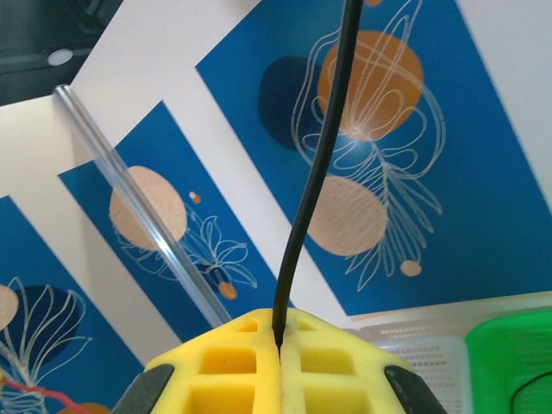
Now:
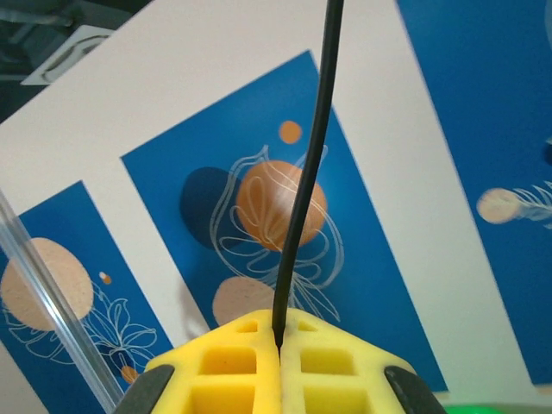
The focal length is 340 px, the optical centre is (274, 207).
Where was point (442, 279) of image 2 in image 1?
out of view
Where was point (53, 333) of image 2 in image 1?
[157, 253]
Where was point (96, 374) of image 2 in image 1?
[197, 290]
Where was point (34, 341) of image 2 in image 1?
[143, 258]
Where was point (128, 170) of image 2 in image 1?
[203, 79]
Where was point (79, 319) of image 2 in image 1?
[177, 241]
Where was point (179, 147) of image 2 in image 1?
[252, 40]
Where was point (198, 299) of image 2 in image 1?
[285, 207]
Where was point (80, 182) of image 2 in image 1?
[162, 102]
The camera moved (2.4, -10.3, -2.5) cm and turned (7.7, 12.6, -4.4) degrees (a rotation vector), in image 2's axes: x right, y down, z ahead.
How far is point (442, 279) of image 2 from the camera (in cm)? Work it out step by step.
In image 1: out of view, so can't triangulate
Depth by eye ≈ 52.6 cm
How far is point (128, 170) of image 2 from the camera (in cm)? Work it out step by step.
In image 1: (203, 79)
Lens distortion: small
With the camera's turn undone = (203, 79) rotated by (-7.7, -12.6, 4.4) degrees = (134, 114)
Shift in y = 114 - 170 = -56 px
Pixels from centre = 114 - 207 = -93 px
Depth = (focal length × move down - pixels from centre × move ahead) / shift = (340 × (-10.3) - (-93) × (-2.5)) / (-56) = (-3502 - 232.5) / (-56) = -3734.5 / (-56) = 66.7 cm
